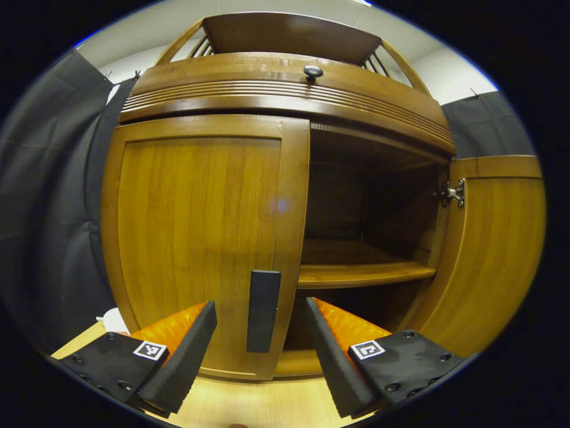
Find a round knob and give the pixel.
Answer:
(313, 72)

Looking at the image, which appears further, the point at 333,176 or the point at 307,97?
the point at 333,176

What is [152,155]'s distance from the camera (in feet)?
0.60

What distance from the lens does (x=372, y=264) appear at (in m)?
0.30

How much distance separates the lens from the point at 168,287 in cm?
20.3

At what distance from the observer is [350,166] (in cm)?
48.4

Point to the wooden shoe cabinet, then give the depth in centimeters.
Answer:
(273,88), 18.6 centimeters

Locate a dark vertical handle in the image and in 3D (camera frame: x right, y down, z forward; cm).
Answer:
(262, 310), at (-2.4, 13.7, 20.9)

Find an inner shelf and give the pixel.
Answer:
[361,273]

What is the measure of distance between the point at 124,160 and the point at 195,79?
162mm

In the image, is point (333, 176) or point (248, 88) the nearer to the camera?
point (248, 88)

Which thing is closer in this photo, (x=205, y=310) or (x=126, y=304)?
(x=205, y=310)

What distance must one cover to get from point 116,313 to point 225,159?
62.9cm

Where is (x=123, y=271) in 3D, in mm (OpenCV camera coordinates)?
(-233, 97, 192)

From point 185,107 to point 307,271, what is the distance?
30.1 cm

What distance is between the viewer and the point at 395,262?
318 millimetres

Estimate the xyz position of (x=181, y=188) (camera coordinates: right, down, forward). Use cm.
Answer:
(-11.8, -3.4, 19.5)

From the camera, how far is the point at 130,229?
0.19 meters

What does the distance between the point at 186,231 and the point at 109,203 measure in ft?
0.44

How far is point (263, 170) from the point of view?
0.21 m

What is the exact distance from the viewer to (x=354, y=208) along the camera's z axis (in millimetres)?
550
